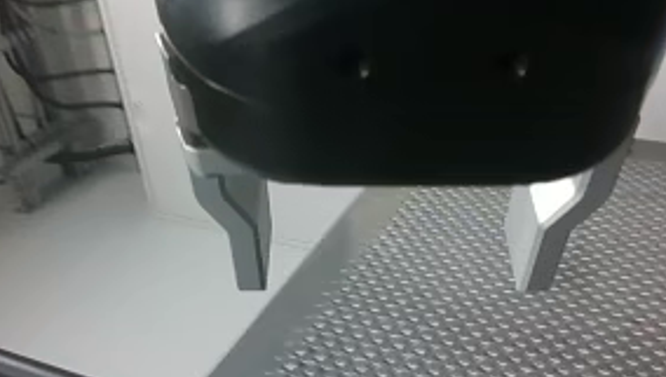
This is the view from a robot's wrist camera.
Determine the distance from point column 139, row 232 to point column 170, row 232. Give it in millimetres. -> 92
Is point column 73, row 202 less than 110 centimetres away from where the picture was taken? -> No.
